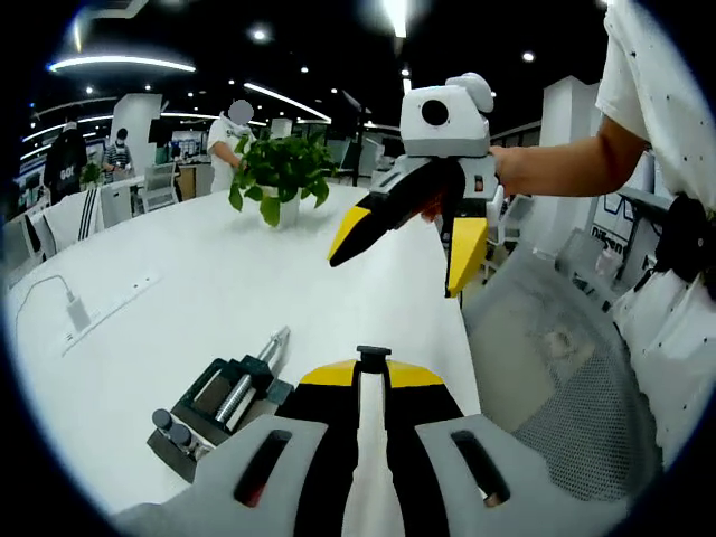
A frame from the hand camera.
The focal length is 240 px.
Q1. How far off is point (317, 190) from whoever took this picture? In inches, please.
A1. 27.0 in.

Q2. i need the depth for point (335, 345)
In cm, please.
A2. 31.8 cm.

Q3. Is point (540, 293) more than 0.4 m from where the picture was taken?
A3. No.

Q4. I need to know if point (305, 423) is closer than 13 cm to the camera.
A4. Yes.

